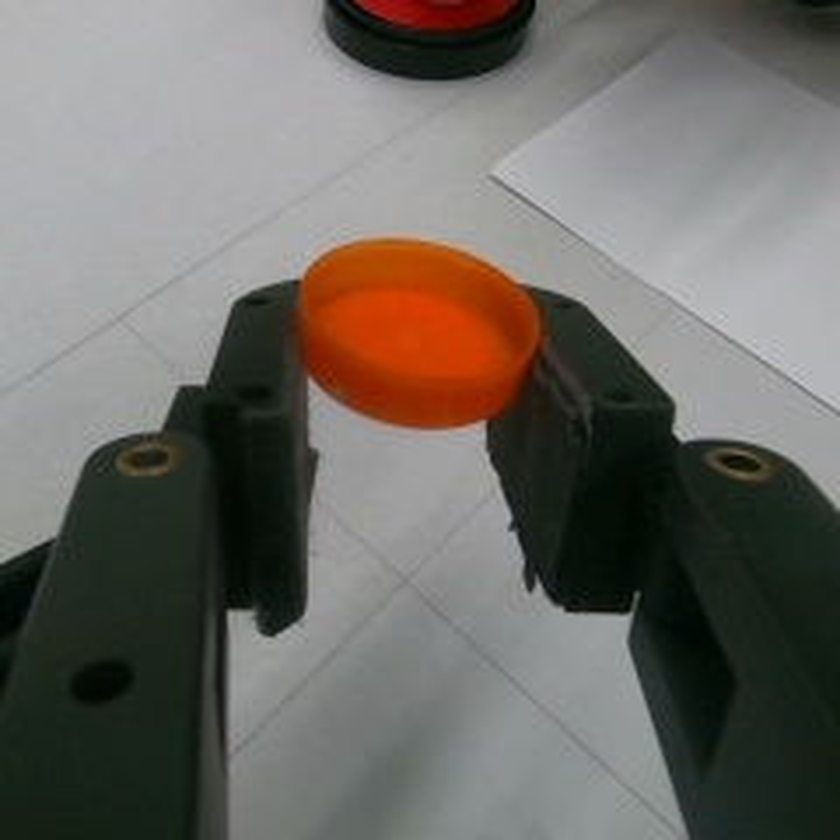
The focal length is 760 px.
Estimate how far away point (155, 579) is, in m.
0.062
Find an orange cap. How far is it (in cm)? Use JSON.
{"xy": [418, 330], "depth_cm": 10.4}
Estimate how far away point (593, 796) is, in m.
0.127
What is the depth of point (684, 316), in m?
0.186
